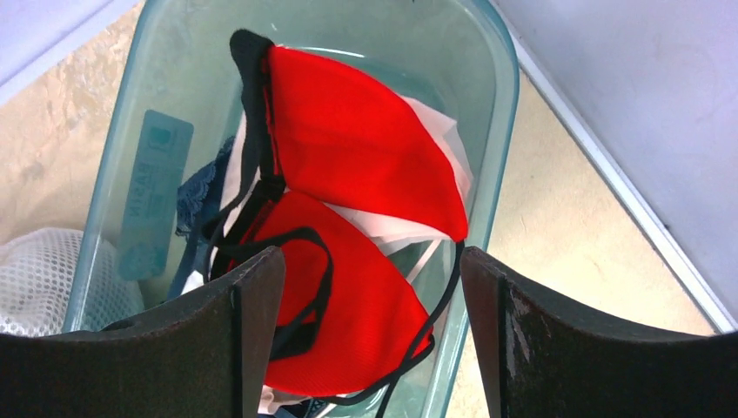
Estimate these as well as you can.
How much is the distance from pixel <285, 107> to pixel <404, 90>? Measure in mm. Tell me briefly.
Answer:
A straight line from pixel <285, 107> to pixel <404, 90> would be 132 millimeters long.
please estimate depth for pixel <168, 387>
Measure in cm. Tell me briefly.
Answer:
The estimated depth of pixel <168, 387> from the camera is 6.7 centimeters.
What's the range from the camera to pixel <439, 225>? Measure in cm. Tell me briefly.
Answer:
In this image, the depth of pixel <439, 225> is roughly 22.4 centimeters.
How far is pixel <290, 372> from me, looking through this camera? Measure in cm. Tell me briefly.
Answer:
The range from the camera to pixel <290, 372> is 21.8 centimeters.
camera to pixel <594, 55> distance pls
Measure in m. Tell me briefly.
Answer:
The camera is separated from pixel <594, 55> by 0.277 meters.
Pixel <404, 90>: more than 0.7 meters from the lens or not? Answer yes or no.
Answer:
No.
